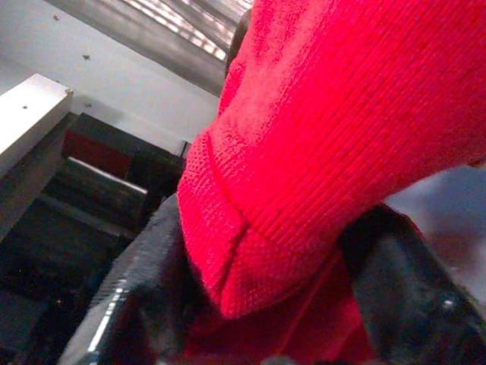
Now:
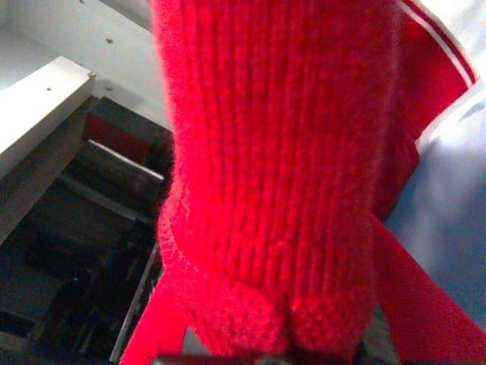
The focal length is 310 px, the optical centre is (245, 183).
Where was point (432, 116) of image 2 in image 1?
hidden
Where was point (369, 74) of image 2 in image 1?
moved
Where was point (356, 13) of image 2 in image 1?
moved
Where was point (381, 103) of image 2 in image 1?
moved
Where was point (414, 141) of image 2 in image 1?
hidden
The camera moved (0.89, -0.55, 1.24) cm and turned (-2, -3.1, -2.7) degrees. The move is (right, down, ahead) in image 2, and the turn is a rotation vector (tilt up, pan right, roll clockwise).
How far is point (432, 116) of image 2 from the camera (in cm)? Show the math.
Same point in image 1: hidden, so can't triangulate
Estimated depth ~ 21.1 cm
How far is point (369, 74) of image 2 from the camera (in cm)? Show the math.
Same point in image 1: it moved, so can't triangulate
Estimated depth ~ 6.2 cm
